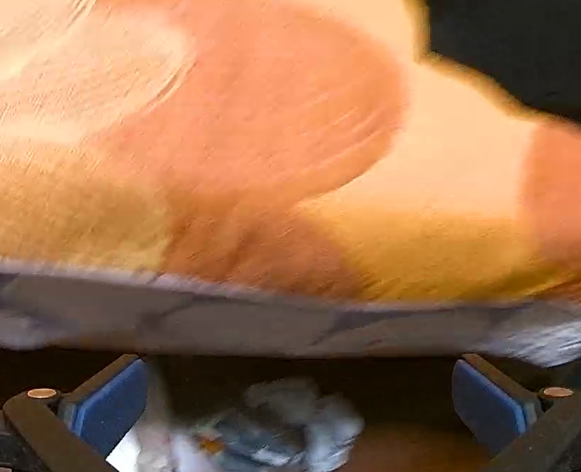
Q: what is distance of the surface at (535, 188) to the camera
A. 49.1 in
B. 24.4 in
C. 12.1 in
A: C
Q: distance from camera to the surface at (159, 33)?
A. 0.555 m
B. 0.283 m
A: B
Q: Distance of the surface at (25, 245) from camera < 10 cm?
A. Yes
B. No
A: B
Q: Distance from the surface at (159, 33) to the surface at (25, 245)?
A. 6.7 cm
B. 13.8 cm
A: B
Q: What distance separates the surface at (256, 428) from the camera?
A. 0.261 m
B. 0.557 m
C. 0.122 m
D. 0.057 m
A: B
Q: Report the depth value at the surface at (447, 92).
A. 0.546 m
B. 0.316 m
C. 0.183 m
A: B
